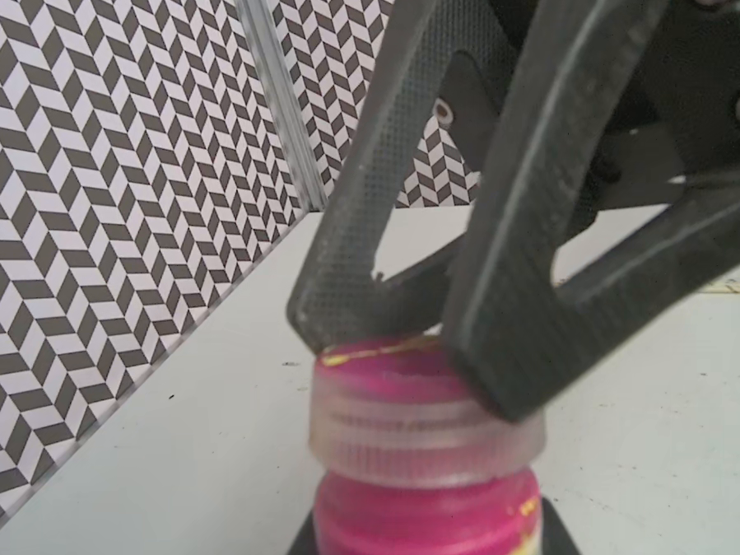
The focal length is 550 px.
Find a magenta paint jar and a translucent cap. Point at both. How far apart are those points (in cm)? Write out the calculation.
Magenta paint jar: pixel (430, 497), depth ≈ 7.0 cm
Translucent cap: pixel (402, 428), depth ≈ 7.0 cm
Gap across the image ≈ 0.9 cm
Depth gap = 7.0 - 7.0 = 0.0 cm
Distance = √(gap across the image² + depth gap²) = √(0.9² + 0.0²) = 0.9 cm
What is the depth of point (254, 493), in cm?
41.3
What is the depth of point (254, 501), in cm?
40.8
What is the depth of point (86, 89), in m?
0.543
